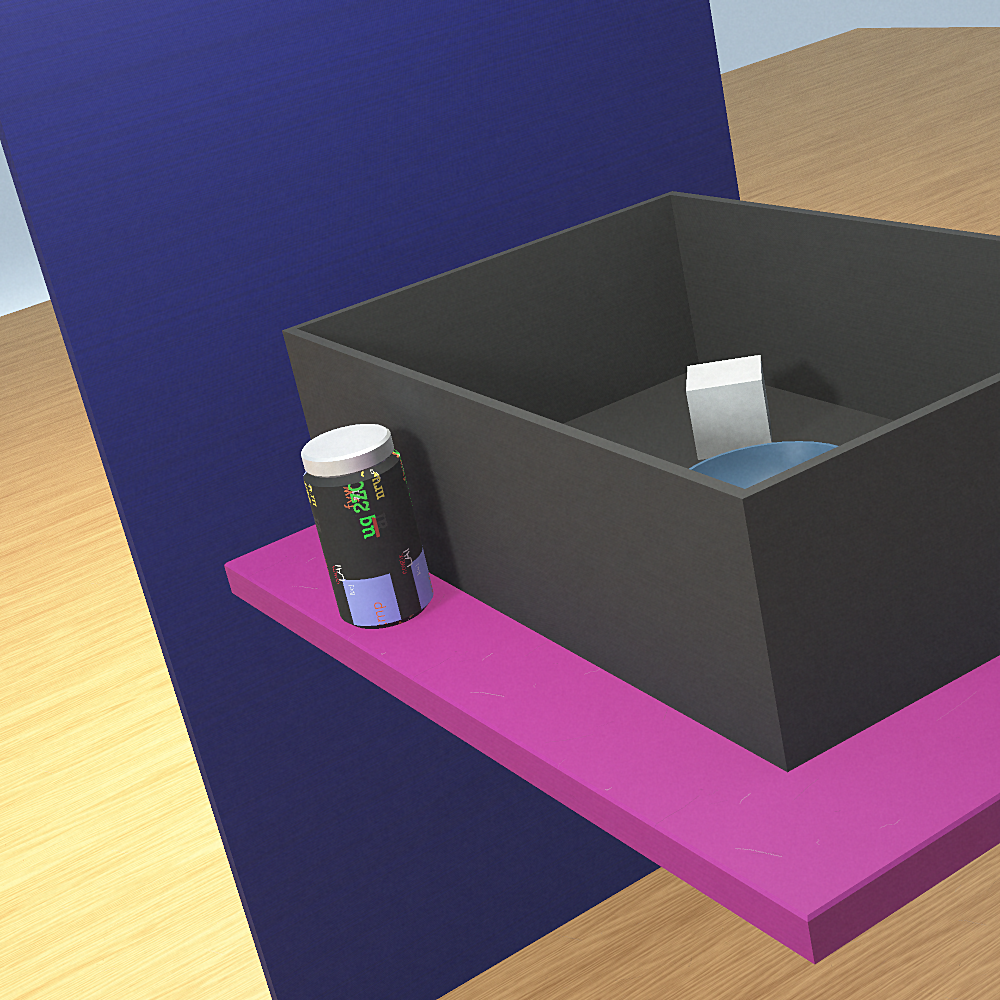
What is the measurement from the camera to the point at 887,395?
1399mm

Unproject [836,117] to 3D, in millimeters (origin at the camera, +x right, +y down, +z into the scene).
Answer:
(1107, -1258, 5663)

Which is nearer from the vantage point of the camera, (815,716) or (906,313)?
(815,716)

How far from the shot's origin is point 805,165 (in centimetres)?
514.1

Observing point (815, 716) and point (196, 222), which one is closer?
point (815, 716)

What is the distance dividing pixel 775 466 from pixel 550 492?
274 mm

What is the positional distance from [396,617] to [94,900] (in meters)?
1.185

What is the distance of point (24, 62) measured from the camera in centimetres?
145.1

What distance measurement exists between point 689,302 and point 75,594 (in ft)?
6.324

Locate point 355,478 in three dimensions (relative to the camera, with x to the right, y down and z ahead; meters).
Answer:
(-0.101, -0.015, 1.201)

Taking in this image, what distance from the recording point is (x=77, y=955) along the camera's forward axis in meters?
2.137

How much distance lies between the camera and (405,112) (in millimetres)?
1654

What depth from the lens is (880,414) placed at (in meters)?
1.415

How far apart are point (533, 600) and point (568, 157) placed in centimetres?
72.4

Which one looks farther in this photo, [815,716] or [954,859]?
[815,716]

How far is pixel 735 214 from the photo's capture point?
4.872 feet

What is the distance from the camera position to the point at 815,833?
0.911 m
